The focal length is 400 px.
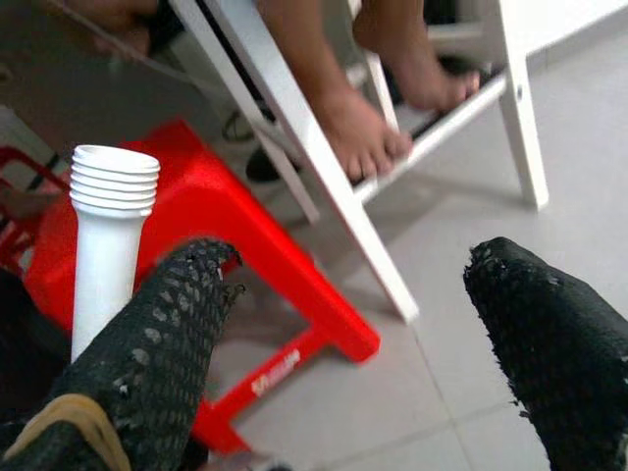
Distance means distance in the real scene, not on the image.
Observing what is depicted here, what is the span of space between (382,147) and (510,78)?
0.229m

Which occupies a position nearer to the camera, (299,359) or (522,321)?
(522,321)

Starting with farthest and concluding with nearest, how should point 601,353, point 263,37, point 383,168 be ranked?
point 383,168
point 263,37
point 601,353

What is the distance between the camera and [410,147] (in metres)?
0.569

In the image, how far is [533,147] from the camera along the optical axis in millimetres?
680

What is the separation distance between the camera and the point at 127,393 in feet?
0.202

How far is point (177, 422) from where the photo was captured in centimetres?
6.7

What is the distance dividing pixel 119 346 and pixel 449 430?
63.8 cm

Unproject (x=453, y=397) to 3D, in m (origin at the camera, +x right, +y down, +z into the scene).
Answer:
(0.224, 0.259, 0.610)

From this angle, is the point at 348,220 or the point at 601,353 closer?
the point at 601,353

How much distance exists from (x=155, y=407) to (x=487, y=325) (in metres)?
0.071

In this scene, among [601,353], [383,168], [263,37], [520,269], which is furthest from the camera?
[383,168]

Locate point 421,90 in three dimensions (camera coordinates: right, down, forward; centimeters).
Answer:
(17.4, -21.2, 61.0)

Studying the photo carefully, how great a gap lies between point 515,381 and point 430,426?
1.982ft

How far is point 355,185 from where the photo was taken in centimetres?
58.4

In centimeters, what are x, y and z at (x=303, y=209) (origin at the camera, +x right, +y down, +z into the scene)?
(-1.2, -4.9, 98.6)

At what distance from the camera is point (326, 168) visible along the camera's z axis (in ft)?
1.725

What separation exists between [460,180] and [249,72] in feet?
1.972

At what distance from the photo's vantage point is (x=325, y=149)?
514 mm

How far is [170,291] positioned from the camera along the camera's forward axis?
7.1 centimetres

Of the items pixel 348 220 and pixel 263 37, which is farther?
pixel 348 220

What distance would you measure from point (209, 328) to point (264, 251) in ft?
1.494

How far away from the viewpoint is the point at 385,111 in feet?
2.866
